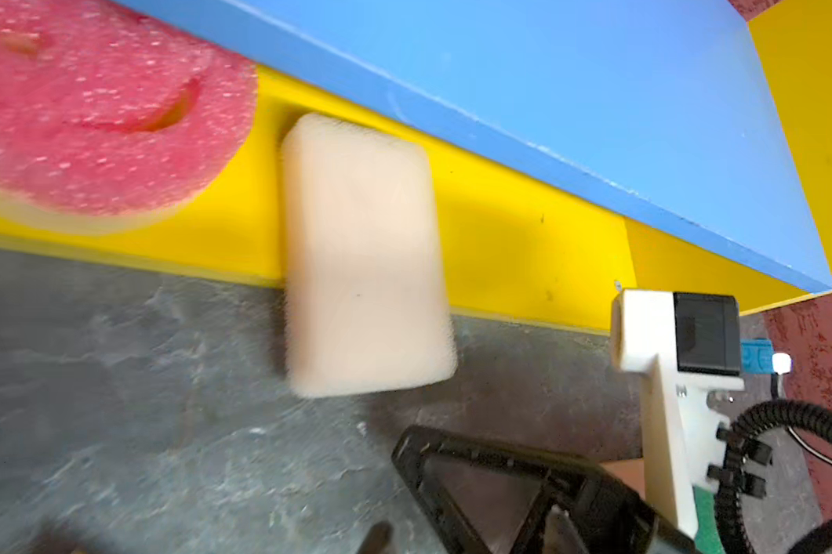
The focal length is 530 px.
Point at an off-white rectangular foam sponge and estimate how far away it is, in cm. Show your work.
Pixel: (368, 303)
Edge pixels: (350, 124), (374, 390)
Apparent span = sqrt((374 - 350)**2 + (390 - 124)**2) = 267 px
Actual span ~ 11.2 cm
Distance from the camera = focal length * actual span / apparent span = 530 * 11.2 / 267 = 22.2 cm
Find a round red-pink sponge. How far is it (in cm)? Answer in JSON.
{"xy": [86, 107], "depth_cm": 16.2}
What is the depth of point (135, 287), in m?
0.200
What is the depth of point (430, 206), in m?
0.265
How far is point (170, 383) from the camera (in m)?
0.198
